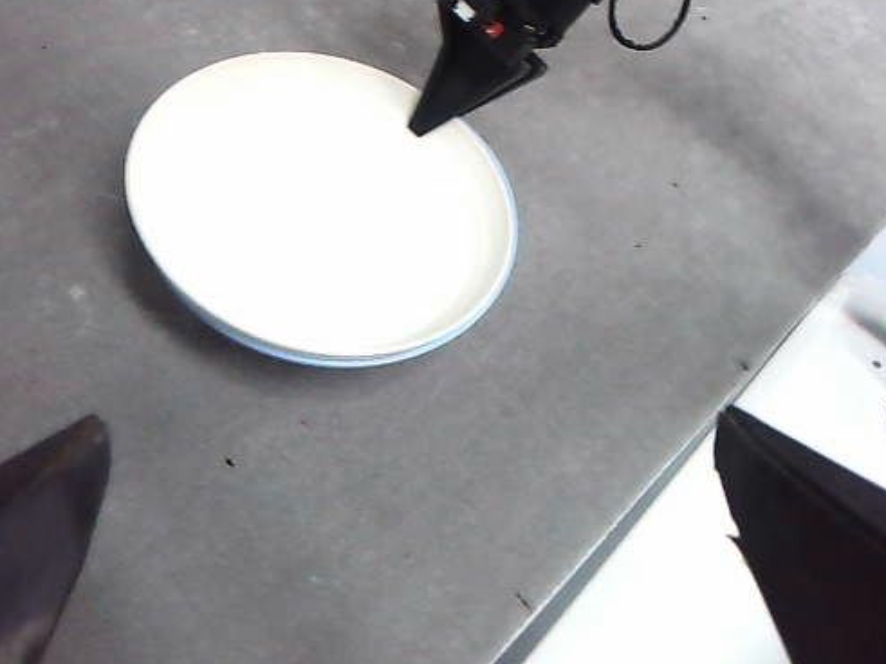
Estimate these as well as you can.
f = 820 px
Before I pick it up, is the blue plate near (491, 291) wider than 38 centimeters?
no

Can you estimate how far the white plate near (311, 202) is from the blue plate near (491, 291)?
approx. 12.2 centimeters

